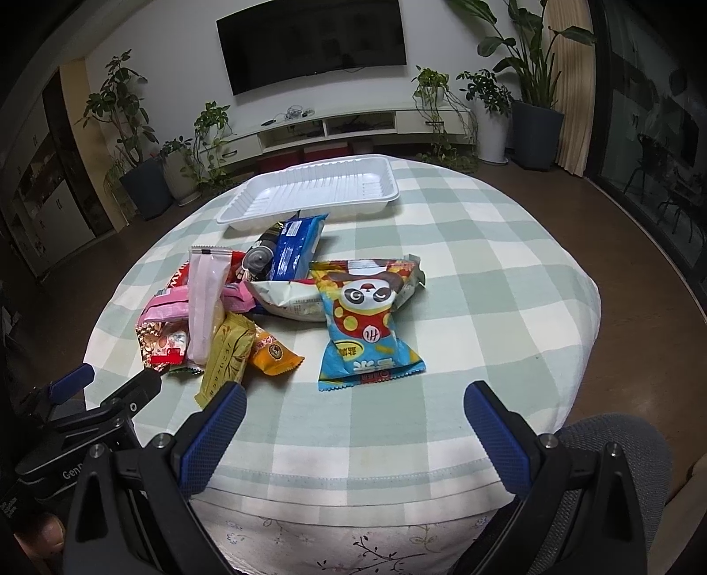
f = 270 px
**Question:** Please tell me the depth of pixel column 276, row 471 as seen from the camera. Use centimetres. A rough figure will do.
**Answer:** 15 centimetres

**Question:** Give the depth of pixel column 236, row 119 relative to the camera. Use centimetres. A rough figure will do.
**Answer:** 162 centimetres

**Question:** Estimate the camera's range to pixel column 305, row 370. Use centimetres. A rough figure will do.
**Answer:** 20 centimetres

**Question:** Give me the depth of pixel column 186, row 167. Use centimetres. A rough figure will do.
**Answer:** 161 centimetres

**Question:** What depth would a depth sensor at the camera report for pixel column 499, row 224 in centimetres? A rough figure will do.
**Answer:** 30 centimetres

